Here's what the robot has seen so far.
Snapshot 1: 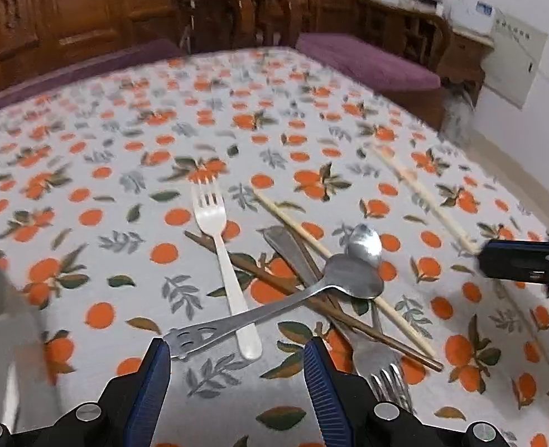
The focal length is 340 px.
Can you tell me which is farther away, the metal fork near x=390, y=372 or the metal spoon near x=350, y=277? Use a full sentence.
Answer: Of the pair the metal fork near x=390, y=372 and the metal spoon near x=350, y=277, the one farther out is the metal spoon.
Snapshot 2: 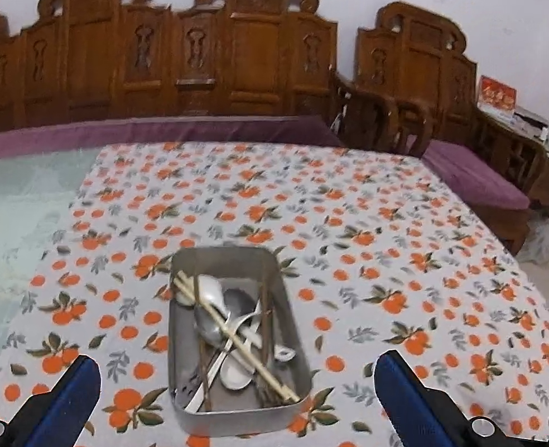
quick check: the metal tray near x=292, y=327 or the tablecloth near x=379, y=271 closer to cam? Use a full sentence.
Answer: Comparing how far the metal tray near x=292, y=327 and the tablecloth near x=379, y=271 are from the camera, the nearer is the metal tray.
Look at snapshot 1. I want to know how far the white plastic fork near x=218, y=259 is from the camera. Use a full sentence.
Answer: Measured from the camera, the white plastic fork near x=218, y=259 is 24.6 cm away.
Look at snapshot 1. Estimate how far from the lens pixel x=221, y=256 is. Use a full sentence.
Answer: Relative to the camera, pixel x=221, y=256 sits at a depth of 24.3 cm.
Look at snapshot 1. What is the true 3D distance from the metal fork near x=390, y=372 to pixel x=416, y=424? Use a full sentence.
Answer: The actual distance between the metal fork near x=390, y=372 and pixel x=416, y=424 is close to 11.7 cm.
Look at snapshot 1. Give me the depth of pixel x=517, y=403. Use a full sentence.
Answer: From where the picture was taken, pixel x=517, y=403 is about 17.7 cm away.
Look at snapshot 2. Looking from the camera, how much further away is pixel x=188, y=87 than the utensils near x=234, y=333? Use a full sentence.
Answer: Seen from the camera, pixel x=188, y=87 lies further off than the utensils near x=234, y=333 by about 97.7 cm.
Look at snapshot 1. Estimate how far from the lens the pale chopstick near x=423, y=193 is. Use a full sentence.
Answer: The distance from the camera to the pale chopstick near x=423, y=193 is 33.8 cm.
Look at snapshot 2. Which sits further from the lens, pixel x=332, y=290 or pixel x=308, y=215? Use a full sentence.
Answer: From the camera's viewpoint, the farther of pixel x=308, y=215 and pixel x=332, y=290 is pixel x=308, y=215.
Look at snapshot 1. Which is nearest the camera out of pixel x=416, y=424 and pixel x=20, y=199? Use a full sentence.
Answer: Of pixel x=416, y=424 and pixel x=20, y=199, nearest the camera position is pixel x=416, y=424.
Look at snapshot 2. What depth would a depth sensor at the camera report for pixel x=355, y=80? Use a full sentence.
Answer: The z-distance from the camera to pixel x=355, y=80 is 146.4 cm.
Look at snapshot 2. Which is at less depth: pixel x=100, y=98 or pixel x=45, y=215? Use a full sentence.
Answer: The nearer to the camera, of pixel x=100, y=98 and pixel x=45, y=215, is pixel x=45, y=215.
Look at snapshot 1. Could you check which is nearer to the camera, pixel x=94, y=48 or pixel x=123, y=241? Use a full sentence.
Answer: Out of pixel x=94, y=48 and pixel x=123, y=241, closest to the camera is pixel x=123, y=241.
